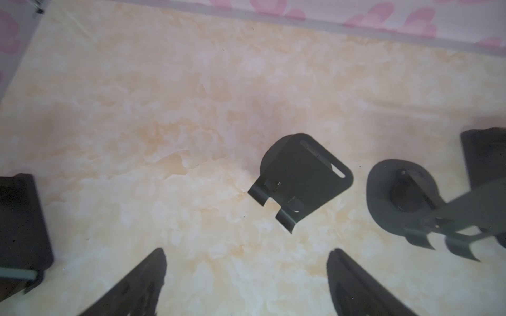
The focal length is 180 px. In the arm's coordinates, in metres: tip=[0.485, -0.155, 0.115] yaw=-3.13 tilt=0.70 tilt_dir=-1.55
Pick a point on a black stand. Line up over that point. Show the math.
Black stand: pixel (299, 180)
Spot straight below the gripper: (245, 229)
Gap right in the image ≈ 0.048 m
Gap up in the image ≈ 0.045 m
Image right, in the arm's axes = (cos(yaw), sin(yaw)) = (cos(-3.13), sin(-3.13)) = (-1.000, -0.012)
Image up, in the arm's axes = (-sin(yaw), cos(yaw)) = (0.012, -1.000)
Move = gap right × image right + gap up × image up = 0.048 × (-1.000, -0.012) + 0.045 × (0.012, -1.000) = (-0.047, -0.046) m
New position = tip + move = (0.485, -0.155) + (-0.047, -0.046) = (0.438, -0.201) m
Distance to move = √((-0.047)² + (-0.046)²) = 0.066 m
Already lined up (within 0.02 m)? 0.066 ≥ 0.02, so no
